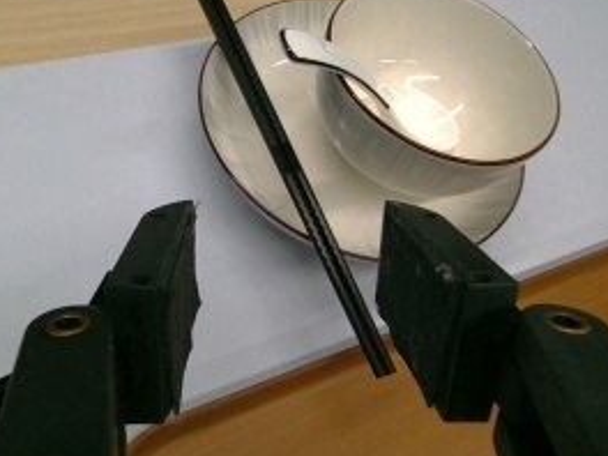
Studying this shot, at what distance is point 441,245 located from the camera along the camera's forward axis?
9.2 cm

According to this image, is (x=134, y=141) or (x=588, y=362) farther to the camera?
(x=134, y=141)

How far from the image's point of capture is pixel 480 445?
0.225 metres

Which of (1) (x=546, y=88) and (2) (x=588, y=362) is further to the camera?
(1) (x=546, y=88)

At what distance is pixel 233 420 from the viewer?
0.655ft

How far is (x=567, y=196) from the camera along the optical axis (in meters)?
0.323

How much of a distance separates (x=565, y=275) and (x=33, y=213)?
27.3 centimetres

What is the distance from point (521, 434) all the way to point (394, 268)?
0.039m

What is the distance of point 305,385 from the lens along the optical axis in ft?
0.701

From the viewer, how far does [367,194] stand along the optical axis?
27.3 cm

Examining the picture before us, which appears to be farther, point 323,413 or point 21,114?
point 21,114

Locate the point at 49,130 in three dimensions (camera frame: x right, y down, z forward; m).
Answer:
(-0.130, -0.050, 0.245)

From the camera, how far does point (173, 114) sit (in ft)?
0.890

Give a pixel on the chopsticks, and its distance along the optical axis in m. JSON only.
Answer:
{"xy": [293, 176], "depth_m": 0.227}

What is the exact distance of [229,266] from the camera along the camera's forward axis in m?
0.237

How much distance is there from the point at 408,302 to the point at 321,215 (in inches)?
4.95

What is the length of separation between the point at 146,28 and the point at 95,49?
0.125 ft

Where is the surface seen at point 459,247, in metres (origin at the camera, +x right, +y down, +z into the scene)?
(0.027, 0.004, 0.091)
